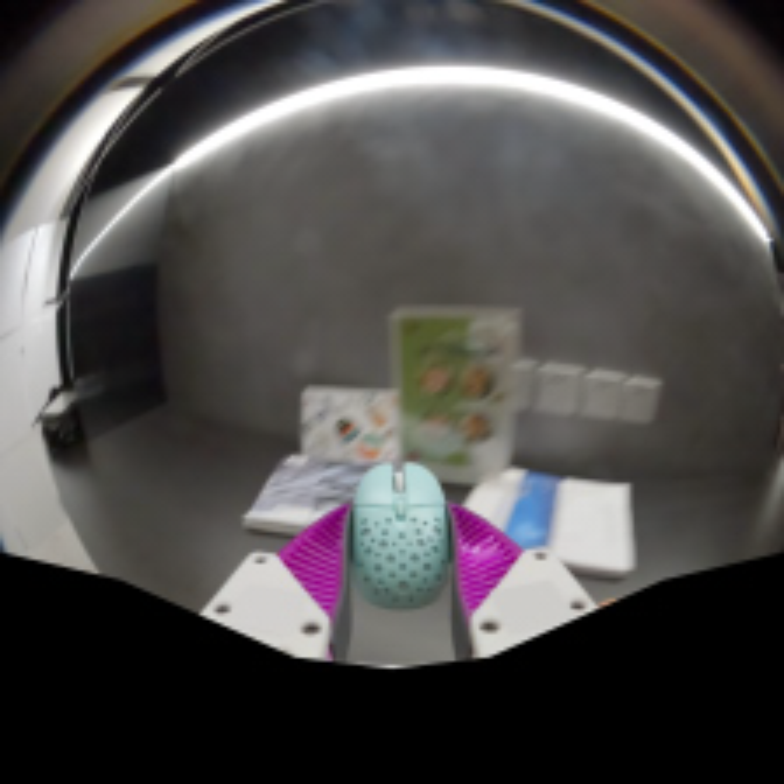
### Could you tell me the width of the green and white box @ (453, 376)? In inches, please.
I'd say 7.7 inches.

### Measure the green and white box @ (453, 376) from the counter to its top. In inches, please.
I'd say 11.4 inches.

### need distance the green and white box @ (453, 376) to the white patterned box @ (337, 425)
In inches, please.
Looks like 10.6 inches.

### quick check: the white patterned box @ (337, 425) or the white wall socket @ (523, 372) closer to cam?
I'd say the white wall socket.

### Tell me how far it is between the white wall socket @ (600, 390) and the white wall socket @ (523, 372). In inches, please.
My estimate is 6.7 inches.

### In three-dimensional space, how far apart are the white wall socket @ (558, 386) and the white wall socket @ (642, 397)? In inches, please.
It's about 8.2 inches.

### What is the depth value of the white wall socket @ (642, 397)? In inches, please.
It's 18.6 inches away.

